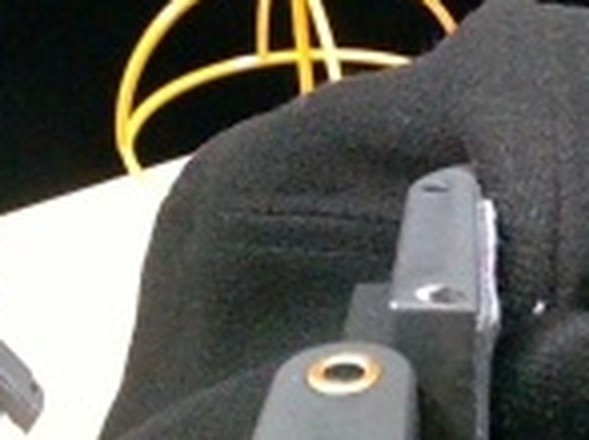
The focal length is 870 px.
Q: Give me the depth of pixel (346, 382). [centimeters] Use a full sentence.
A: From the viewpoint of this photo, pixel (346, 382) is 7.2 centimeters away.
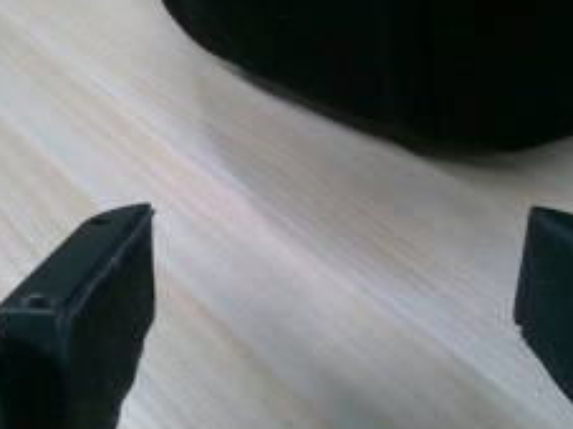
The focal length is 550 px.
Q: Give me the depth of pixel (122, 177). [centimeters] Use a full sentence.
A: From the viewpoint of this photo, pixel (122, 177) is 17.4 centimeters away.
